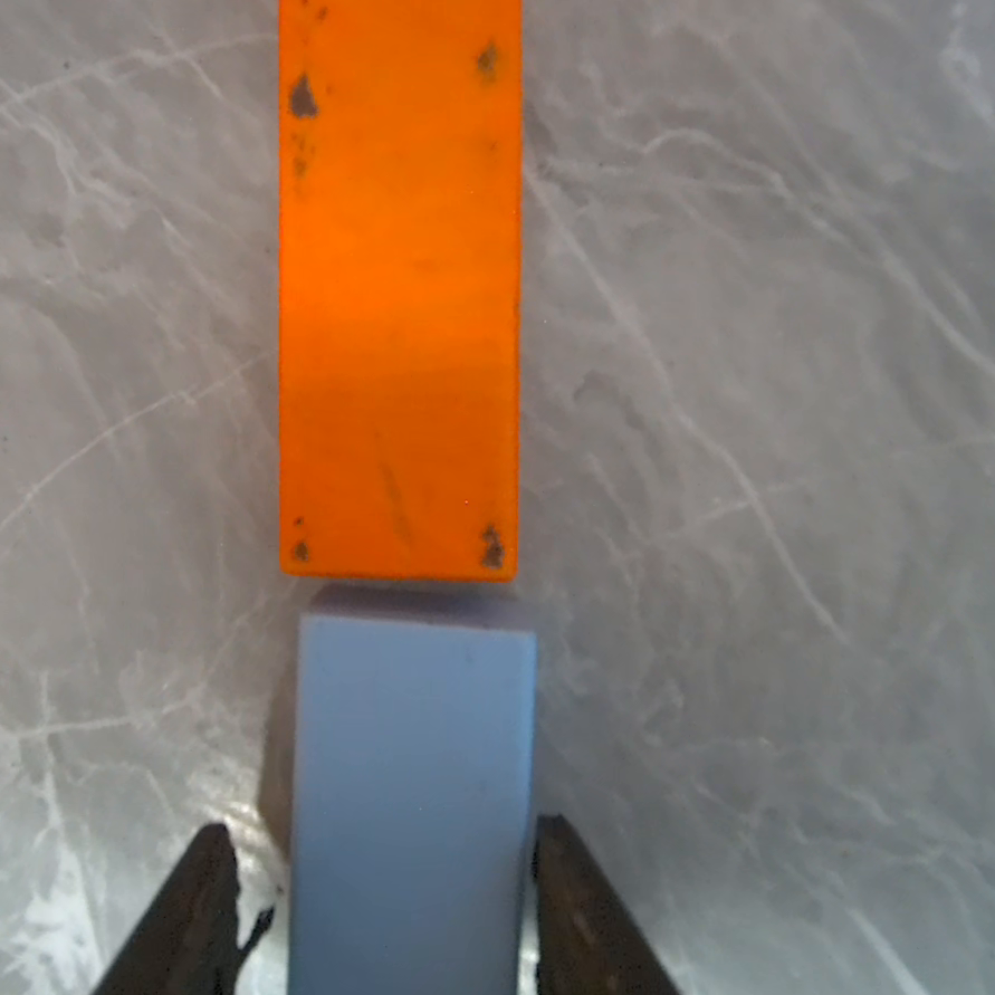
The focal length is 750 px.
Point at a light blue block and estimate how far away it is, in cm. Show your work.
Pixel: (413, 714)
Endpoints: (293, 861), (528, 869)
Span in the image = √((528 − 293)² + (869 − 861)²) = 235 px
Actual span ≈ 2.8 cm
Depth = focal length × actual span / span in the image = 750 × 2.8 / 235 = 8.9 cm
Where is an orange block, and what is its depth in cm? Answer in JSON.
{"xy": [398, 190], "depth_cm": 8.8}
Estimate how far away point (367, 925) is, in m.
0.090
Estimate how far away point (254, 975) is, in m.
0.108
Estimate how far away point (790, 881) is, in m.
0.100
